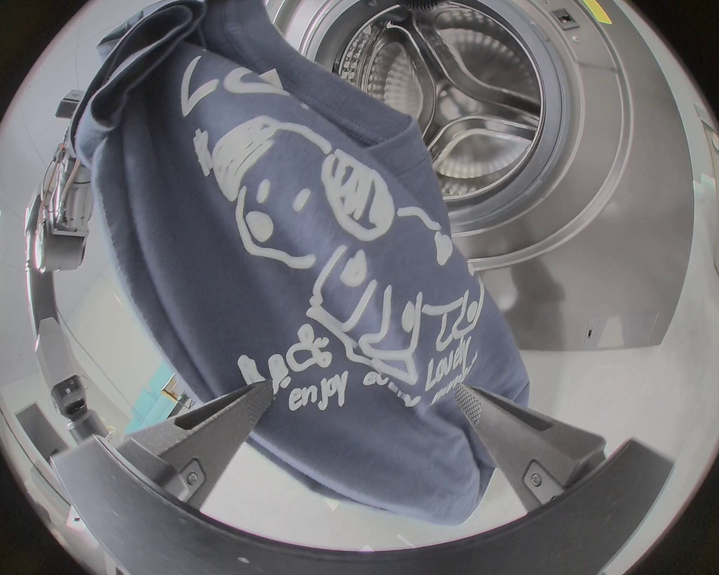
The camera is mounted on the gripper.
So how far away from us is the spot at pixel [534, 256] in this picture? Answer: Depth: 18.8 cm.
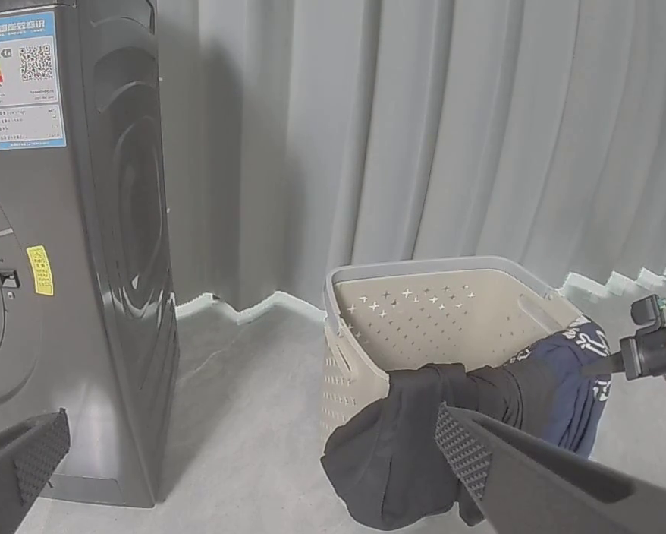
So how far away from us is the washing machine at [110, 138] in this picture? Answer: Depth: 34.2 cm.
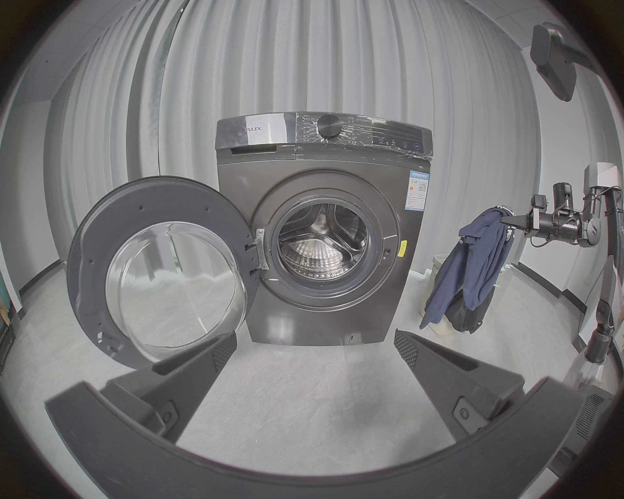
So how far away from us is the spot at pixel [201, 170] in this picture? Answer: Depth: 86.1 cm.
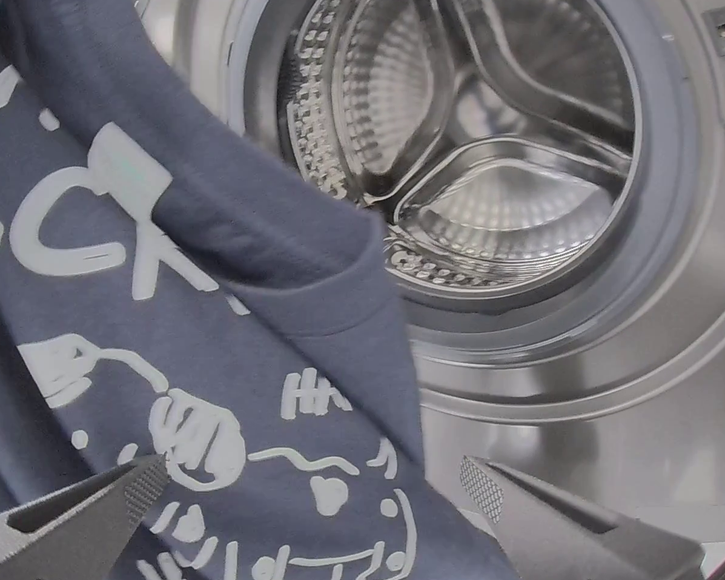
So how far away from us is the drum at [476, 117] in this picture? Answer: Depth: 39.3 cm.
